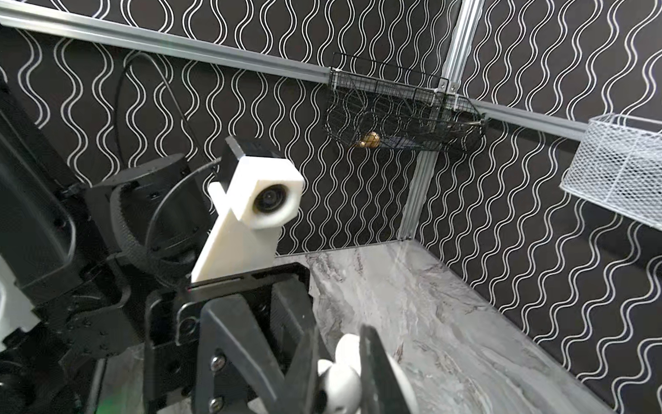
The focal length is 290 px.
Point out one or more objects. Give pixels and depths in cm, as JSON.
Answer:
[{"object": "earbud", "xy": [339, 393], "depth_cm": 7.1}]

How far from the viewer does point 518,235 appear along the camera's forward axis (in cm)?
64.8

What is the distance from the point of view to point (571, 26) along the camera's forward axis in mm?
530

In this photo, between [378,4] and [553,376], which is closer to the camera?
[553,376]

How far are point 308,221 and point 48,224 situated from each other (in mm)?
567

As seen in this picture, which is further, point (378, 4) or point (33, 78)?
point (378, 4)

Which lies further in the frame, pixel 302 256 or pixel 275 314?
pixel 302 256

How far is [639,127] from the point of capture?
463mm

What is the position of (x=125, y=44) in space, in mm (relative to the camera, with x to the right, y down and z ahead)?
(-308, -229, 423)

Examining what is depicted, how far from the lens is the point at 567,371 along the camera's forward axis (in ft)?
1.80

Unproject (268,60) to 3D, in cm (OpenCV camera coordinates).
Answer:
(-11.7, -25.6, 52.1)

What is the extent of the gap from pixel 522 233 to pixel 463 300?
0.637 ft

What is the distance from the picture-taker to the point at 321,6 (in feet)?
1.78

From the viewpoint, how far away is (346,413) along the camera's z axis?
6.9 cm

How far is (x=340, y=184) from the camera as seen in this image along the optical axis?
75.3 cm

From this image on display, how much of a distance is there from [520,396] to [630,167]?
1.199 ft

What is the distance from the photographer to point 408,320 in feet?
1.91

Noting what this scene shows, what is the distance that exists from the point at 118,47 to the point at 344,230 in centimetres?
61.1
